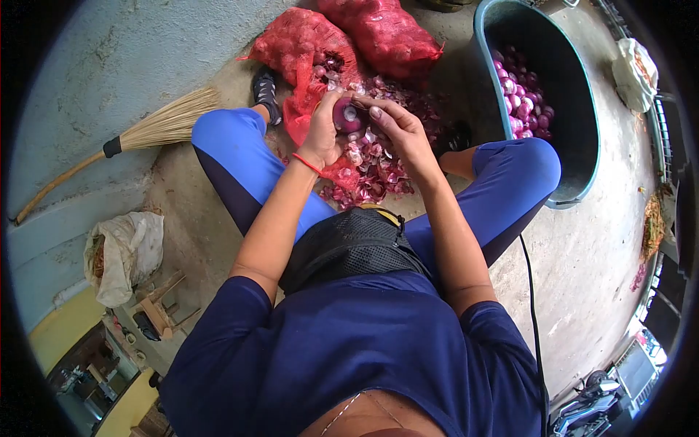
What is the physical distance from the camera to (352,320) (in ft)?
0.69

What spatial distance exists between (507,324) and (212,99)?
1.10 m

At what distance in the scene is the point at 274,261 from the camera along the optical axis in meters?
0.33

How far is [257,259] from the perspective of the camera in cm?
31.6

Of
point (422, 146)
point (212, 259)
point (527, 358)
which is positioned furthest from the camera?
point (212, 259)

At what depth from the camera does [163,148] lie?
76.7 centimetres

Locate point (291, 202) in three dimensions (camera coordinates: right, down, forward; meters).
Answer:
(-0.086, -0.025, 0.316)

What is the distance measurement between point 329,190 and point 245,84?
1.855 ft

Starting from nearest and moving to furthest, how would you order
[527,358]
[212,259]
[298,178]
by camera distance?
[527,358] < [298,178] < [212,259]

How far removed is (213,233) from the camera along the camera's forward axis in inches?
34.50

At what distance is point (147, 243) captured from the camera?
2.552ft

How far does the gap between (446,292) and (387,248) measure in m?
0.14

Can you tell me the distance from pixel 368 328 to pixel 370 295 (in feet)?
0.15

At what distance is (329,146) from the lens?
0.29 metres

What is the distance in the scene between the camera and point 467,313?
24.2 centimetres

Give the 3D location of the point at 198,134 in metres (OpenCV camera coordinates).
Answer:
(-0.256, -0.143, 0.292)

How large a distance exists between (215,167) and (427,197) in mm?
337

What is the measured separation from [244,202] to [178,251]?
3.083 feet

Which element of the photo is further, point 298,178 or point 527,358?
point 298,178

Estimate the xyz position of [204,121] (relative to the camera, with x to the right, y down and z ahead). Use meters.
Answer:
(-0.251, -0.168, 0.296)

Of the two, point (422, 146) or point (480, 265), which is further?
point (480, 265)

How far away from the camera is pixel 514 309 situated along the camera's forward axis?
2.788 ft

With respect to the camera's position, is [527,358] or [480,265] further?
[480,265]
